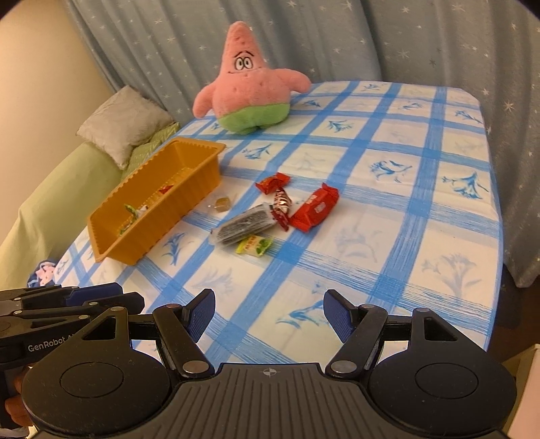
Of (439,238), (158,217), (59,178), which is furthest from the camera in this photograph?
(59,178)

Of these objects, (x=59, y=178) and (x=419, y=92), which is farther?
(x=59, y=178)

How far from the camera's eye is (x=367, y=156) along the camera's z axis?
0.341 metres

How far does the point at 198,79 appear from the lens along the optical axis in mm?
917

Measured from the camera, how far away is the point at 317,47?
1.995 feet

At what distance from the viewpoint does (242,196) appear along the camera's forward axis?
385 mm

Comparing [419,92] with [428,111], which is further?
[419,92]

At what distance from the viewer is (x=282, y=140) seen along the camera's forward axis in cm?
45.3

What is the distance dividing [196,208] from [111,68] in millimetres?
1473

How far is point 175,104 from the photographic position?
116.7cm

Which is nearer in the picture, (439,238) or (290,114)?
(439,238)

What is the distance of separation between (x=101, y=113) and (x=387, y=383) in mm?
1559

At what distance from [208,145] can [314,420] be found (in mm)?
430

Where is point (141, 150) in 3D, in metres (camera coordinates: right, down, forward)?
(-0.617, -0.400, 1.054)

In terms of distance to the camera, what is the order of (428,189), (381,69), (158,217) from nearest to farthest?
1. (428,189)
2. (158,217)
3. (381,69)

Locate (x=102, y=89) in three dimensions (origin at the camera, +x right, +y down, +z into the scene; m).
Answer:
(-1.130, -0.974, 1.213)

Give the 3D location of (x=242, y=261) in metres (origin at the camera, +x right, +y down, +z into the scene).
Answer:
(-0.032, 0.033, 0.299)

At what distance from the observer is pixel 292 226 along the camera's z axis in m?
0.298

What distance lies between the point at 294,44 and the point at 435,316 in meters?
0.873

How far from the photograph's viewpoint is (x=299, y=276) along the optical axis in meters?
0.259

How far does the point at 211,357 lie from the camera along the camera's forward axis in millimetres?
230

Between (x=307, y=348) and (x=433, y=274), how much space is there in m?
0.138

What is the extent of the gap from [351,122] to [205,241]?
333 millimetres
